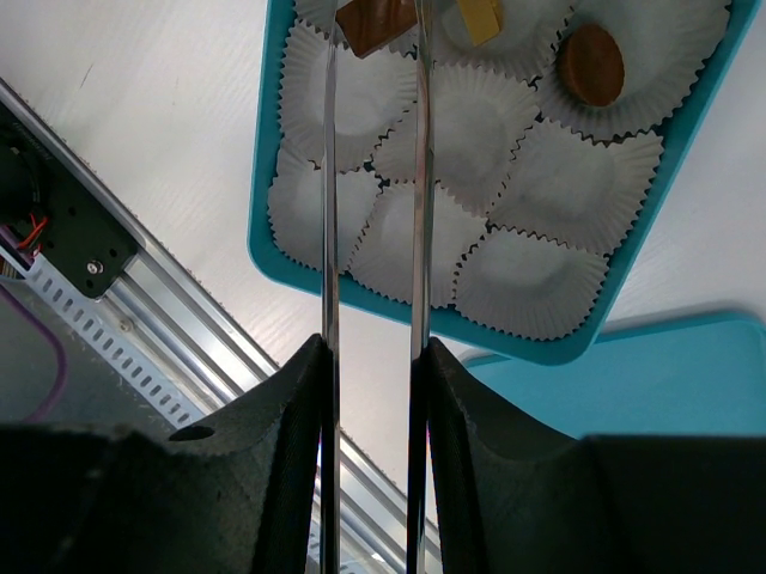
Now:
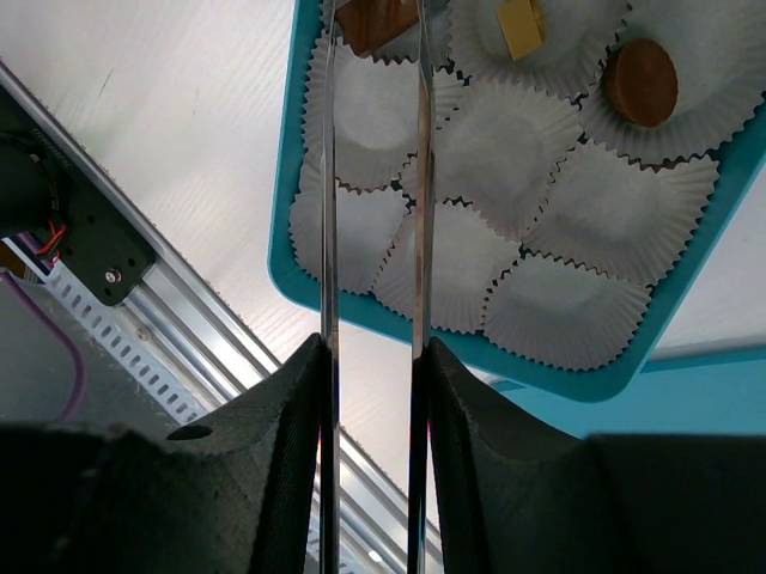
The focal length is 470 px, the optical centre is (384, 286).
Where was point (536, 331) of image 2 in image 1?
[505, 305]
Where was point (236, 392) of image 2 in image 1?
[220, 382]
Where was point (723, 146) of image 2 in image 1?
[665, 122]
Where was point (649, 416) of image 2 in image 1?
[614, 385]
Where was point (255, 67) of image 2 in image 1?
[232, 59]
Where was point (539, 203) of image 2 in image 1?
[501, 180]
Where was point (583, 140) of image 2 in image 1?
[540, 119]
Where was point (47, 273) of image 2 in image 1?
[27, 267]
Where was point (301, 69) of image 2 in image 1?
[275, 57]
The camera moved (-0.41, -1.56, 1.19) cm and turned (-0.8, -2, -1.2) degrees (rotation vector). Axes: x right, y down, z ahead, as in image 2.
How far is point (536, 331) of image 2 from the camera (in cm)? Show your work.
Same point in image 1: (505, 305)
Lens distortion: small
Without the rotation = (505, 305) rotated by (0.8, 2, 1.2) degrees = (522, 301)
Shift in y = 301 - 331 = -30 px
Pixels from centre = 301 - 286 = 15 px
Depth = (focal length · move down - pixels from centre · move ahead) / shift = (470 · (-1.56) - 15 · 1.19) / (-30) = (-733.2 - 17.85) / (-30) = -751.05 / (-30) = 25.0 cm
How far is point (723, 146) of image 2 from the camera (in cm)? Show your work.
Same point in image 1: (665, 122)
Lens distortion: small
Without the rotation = (665, 122) rotated by (0.8, 2, 1.2) degrees = (693, 117)
Shift in x = 693 - 723 = -30 px
Pixels from centre = 693 - 384 = 309 px
Depth = (focal length · move right - pixels from centre · move ahead) / shift = (470 · (-0.41) - 309 · 1.19) / (-30) = (-192.7 - 367.71) / (-30) = -560.41 / (-30) = 18.7 cm
